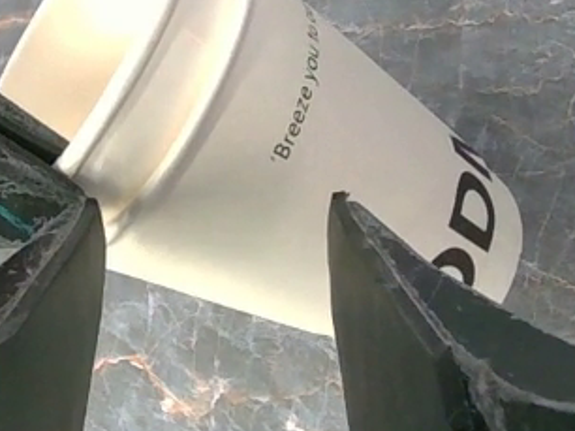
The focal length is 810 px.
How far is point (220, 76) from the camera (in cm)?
15.3
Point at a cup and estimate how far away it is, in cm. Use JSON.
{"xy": [224, 110], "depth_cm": 15.5}
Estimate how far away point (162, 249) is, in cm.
16.7
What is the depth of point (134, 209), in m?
0.157
